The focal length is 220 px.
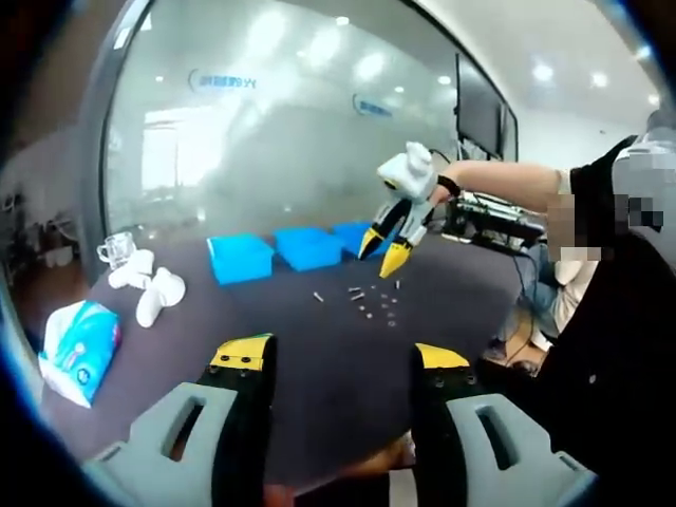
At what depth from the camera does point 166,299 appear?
0.277 meters

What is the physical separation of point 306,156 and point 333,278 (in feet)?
1.607

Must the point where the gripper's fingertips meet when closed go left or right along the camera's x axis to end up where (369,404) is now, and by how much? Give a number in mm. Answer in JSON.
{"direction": "right", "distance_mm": 27}

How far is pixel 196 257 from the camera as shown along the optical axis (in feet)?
1.701

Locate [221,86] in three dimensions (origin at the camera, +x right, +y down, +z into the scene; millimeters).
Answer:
(-404, -532, 505)

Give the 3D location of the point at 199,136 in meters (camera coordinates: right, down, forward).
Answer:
(-0.455, -0.349, 0.527)

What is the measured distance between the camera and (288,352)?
9.95 inches

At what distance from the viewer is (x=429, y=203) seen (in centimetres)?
33.9

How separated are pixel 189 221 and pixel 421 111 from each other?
120.9cm

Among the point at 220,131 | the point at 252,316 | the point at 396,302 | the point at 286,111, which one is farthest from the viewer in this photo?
the point at 286,111

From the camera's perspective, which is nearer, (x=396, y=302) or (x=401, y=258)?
(x=401, y=258)

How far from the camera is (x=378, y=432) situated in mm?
146

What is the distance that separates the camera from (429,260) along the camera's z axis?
2.036 feet

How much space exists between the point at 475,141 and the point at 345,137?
586 mm

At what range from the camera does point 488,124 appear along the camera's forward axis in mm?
838

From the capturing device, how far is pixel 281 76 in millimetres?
603

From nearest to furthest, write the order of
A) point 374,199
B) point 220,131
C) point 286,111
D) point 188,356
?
1. point 188,356
2. point 220,131
3. point 286,111
4. point 374,199

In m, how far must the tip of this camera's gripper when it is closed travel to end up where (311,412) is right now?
0.117

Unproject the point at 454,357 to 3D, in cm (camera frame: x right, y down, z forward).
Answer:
(5.0, 5.0, 8.4)

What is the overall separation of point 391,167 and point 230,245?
42.7 centimetres

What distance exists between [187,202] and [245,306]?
459 mm

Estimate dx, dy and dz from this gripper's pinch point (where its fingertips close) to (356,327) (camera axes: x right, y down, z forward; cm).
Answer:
(2.0, 6.5, 18.7)

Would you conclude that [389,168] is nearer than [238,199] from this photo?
Yes

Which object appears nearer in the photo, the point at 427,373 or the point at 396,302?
the point at 427,373

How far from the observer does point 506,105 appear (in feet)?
5.708

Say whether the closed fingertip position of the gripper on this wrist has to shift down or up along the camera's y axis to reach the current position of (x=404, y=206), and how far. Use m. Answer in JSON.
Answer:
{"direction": "up", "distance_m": 0.125}

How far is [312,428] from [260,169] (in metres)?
0.719
